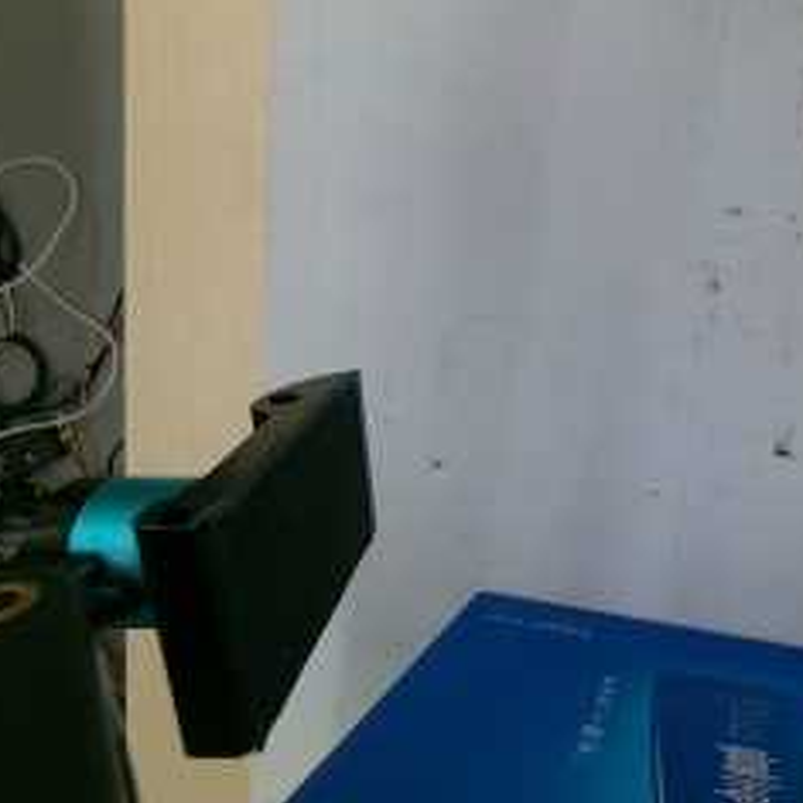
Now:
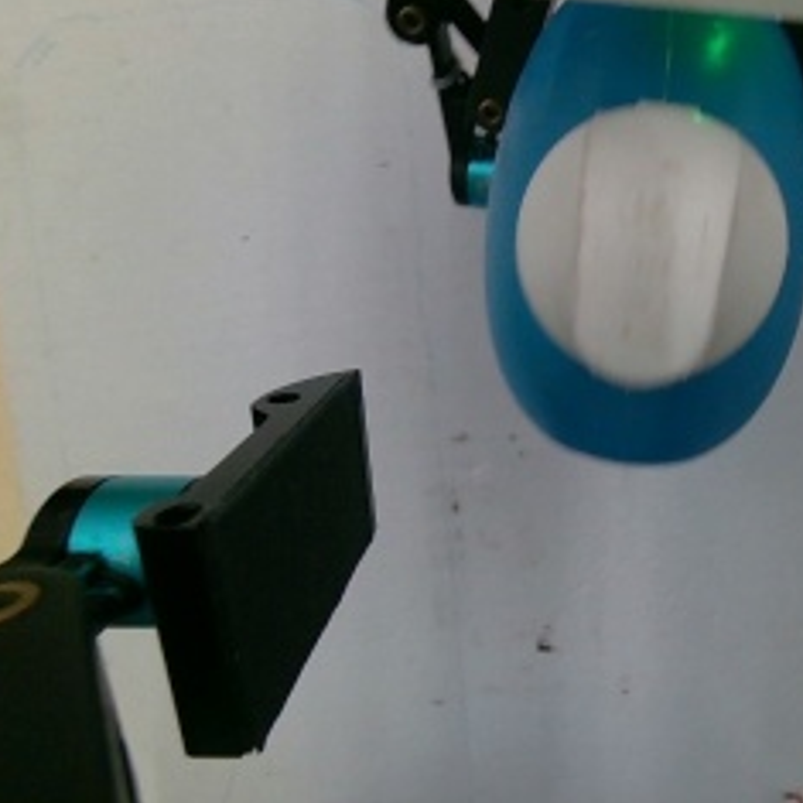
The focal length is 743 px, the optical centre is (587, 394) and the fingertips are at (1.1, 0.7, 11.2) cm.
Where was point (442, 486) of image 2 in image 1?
[704, 261]
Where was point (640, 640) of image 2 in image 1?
out of view
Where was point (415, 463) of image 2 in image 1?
[679, 231]
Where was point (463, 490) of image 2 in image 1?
[726, 268]
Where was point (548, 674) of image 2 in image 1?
[781, 482]
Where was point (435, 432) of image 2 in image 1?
[709, 200]
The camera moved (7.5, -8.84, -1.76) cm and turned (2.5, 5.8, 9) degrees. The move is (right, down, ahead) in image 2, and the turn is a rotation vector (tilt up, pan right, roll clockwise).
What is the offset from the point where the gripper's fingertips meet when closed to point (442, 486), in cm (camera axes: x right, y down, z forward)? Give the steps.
Match in image 1: (704, 261)
Lens distortion: small
Corrected for the turn = (704, 261) rotated by (-2.5, -5.8, -9) degrees = (608, 285)
Shift in y = 285 - 486 = -201 px
Pixels from centre = 285 - 394 = -109 px
Depth = (focal length × move down - pixels from centre × move ahead) / shift = (743 × (-8.84) - (-109) × (-1.76)) / (-201) = (-6568.12 - 191.84) / (-201) = -6759.96 / (-201) = 33.6 cm
Right of the camera = (x - centre x) × depth / focal length = (442 - 587) × 33.6 / 743 = -6.6 cm
Down from the camera = (y - centre y) × depth / focal length = (486 - 394) × 33.6 / 743 = 4.2 cm
From the fingertips = (right, down, depth) - fingertips = (-6.6, 4.2, 33.6) - (1.1, 0.7, 11.2) = (-7.7, 3.5, 22.4) cm
Between the fingers? no
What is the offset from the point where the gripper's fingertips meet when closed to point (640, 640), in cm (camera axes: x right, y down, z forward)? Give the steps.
Match in image 1: out of view, so can't triangulate
Estimated depth ≈ 33.7 cm
Right of the camera = (x - centre x) × depth / focal length = (640 - 587) × 33.7 / 743 = 2.4 cm
Down from the camera = (y - centre y) × depth / focal length = (640 - 394) × 33.7 / 743 = 11.2 cm
From the fingertips = (right, down, depth) - fingertips = (2.4, 11.2, 33.7) - (1.1, 0.7, 11.2) = (1.3, 10.5, 22.5) cm
Between the fingers? no
